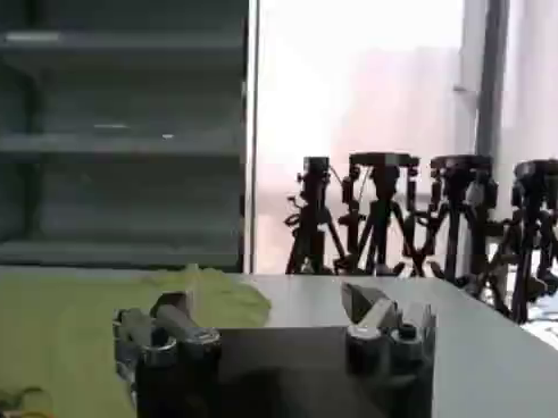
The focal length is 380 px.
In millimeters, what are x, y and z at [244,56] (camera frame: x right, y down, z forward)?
(-99, -436, 1078)

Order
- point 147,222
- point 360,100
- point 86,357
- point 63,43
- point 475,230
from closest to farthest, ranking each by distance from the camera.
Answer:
1. point 86,357
2. point 63,43
3. point 475,230
4. point 147,222
5. point 360,100

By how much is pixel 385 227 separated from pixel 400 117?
642mm

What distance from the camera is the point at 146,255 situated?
1.217 m

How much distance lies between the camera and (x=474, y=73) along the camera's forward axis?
177.3 cm

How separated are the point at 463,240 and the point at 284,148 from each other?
814 mm

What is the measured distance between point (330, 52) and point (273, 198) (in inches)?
27.75

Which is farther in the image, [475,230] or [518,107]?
[518,107]

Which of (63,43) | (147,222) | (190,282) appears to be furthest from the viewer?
(147,222)

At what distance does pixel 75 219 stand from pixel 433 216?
1477mm

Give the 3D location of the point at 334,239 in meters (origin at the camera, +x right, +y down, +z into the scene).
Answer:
(0.202, 0.110, 1.391)

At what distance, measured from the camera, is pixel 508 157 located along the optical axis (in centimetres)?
179.8

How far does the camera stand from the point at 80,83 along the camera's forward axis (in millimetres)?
1545

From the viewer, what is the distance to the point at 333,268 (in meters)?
1.339

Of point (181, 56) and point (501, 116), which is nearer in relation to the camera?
point (181, 56)

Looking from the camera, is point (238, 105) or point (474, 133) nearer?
point (238, 105)

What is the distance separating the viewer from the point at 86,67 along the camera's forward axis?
1.446m

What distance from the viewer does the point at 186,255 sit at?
48.17 inches

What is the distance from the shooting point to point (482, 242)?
1302mm

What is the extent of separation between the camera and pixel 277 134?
170.4 centimetres

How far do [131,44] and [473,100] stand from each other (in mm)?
1500

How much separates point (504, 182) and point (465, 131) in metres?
0.300

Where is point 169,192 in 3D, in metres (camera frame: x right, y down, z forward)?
(-0.458, -0.069, 1.560)
